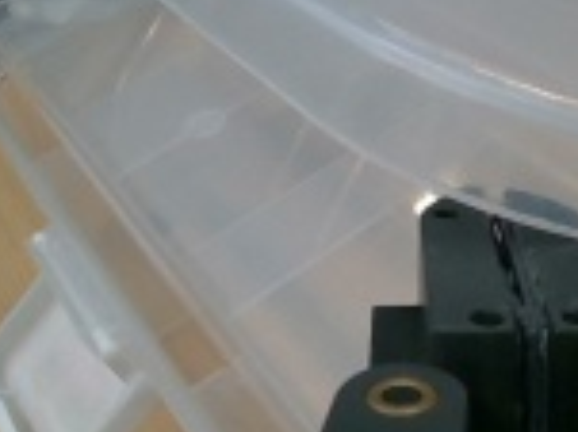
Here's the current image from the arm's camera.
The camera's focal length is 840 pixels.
The estimated depth of point (x=116, y=399) from the camera is 9.2 in.
Of point (x=430, y=242) and point (x=24, y=399), the more remote from the camera is point (x=24, y=399).
The camera depth at point (x=13, y=208) is 17.8 in.
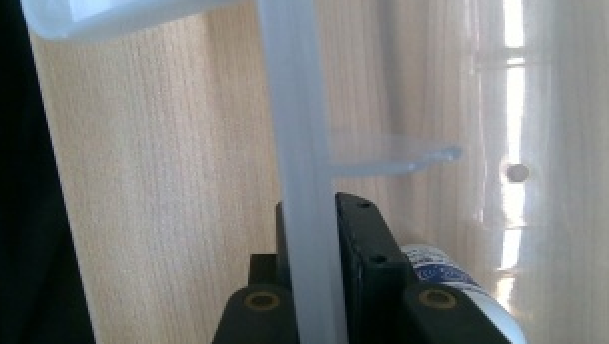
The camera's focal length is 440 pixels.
The estimated depth of point (x=5, y=295) from the camera is 7.6 in.
The camera depth at point (x=419, y=99) is 5.8 in.
